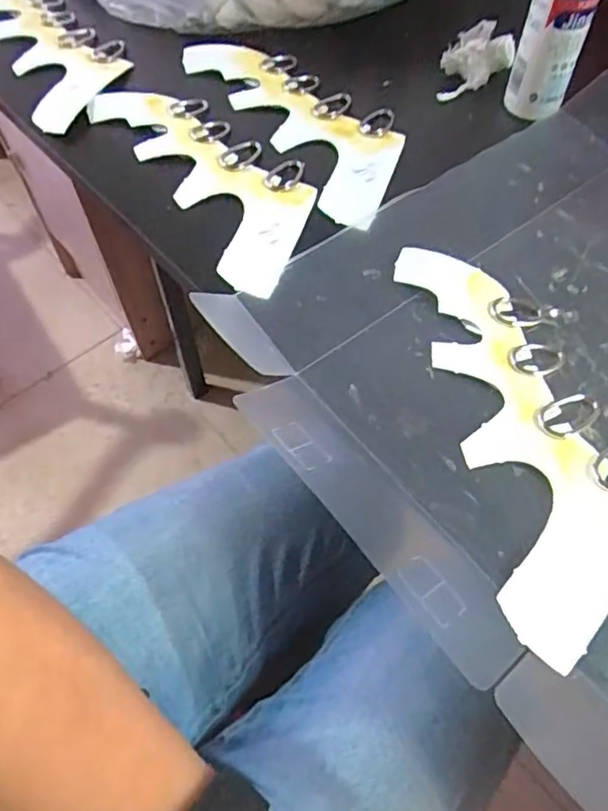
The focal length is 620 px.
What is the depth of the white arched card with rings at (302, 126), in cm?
43.0
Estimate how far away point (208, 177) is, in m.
0.403
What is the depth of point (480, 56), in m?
0.429
